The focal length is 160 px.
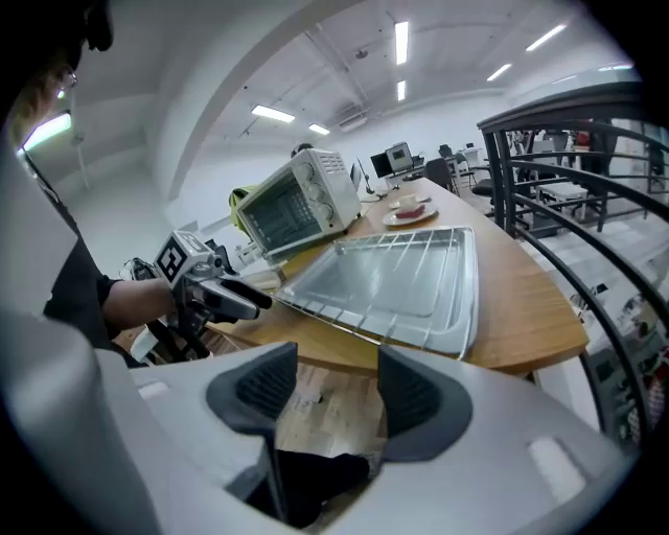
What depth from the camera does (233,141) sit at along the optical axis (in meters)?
2.80

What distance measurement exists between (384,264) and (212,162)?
4164mm

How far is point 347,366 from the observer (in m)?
0.14

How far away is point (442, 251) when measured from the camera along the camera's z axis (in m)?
0.22

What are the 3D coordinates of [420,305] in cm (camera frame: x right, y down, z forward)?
(9.7, 4.2, 16.6)

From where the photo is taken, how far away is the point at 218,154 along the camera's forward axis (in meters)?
2.57

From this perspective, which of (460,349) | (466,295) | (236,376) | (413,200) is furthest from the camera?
(413,200)

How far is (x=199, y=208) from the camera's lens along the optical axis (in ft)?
7.62

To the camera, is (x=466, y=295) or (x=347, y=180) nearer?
(x=466, y=295)

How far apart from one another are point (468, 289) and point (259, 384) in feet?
0.60

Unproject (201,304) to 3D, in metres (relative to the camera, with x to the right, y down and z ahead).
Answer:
(-0.209, 0.056, 0.199)

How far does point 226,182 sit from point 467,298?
4132 mm

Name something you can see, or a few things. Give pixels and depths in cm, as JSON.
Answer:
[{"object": "tray", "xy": [397, 283], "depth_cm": 21.4}]

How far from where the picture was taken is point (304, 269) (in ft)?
1.20

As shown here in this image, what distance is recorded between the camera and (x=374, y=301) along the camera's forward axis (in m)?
0.21

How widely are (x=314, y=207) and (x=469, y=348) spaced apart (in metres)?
0.48

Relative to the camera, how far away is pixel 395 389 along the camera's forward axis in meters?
0.07

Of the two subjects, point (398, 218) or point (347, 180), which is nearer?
point (398, 218)
